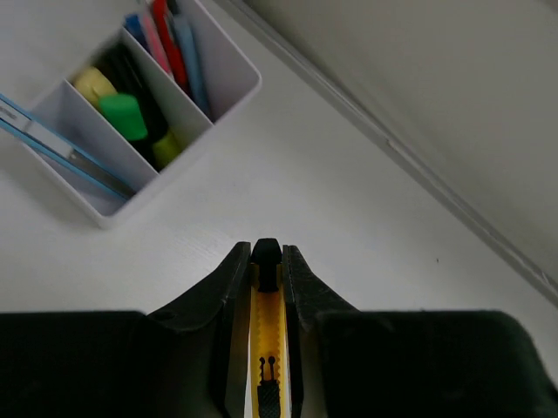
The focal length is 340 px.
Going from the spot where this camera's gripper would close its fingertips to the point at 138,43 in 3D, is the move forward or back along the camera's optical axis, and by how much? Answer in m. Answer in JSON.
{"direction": "forward", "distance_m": 0.090}

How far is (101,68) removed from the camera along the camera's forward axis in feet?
0.805

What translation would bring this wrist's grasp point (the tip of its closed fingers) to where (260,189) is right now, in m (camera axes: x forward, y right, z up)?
(0.240, -0.018, 0.044)

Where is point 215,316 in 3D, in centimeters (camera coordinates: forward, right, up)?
(7.2, -1.4, -2.2)

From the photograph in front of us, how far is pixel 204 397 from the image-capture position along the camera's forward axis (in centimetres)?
6.3

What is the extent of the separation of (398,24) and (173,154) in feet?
0.927

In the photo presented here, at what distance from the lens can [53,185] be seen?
11.82 inches

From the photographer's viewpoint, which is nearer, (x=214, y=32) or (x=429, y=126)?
(x=214, y=32)

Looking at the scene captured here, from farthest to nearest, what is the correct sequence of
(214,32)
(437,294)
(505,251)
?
1. (505,251)
2. (437,294)
3. (214,32)

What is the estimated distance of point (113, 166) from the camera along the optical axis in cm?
28.1

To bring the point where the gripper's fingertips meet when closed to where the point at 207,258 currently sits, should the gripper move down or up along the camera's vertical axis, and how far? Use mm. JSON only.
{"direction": "down", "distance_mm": 29}

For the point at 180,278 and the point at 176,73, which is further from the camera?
the point at 180,278

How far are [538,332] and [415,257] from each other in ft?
0.975

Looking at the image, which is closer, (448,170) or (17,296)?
(17,296)

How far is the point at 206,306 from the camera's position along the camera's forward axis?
3.17 inches

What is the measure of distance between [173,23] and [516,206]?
0.518 meters

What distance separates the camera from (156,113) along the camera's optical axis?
0.274 meters

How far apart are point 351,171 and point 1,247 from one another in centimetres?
37.8

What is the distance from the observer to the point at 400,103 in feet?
1.501

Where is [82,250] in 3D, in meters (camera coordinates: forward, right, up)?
(0.301, -0.177, -0.032)

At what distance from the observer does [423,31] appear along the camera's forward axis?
364mm

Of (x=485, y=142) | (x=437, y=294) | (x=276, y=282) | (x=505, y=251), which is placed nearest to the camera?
(x=276, y=282)

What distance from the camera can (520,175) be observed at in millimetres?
453

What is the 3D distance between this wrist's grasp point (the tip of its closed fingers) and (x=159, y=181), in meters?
0.147

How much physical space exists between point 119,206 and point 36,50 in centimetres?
16.6

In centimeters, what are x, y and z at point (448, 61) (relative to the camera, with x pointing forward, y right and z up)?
(37.6, 18.6, 17.0)

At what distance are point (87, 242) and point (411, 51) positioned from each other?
0.397m
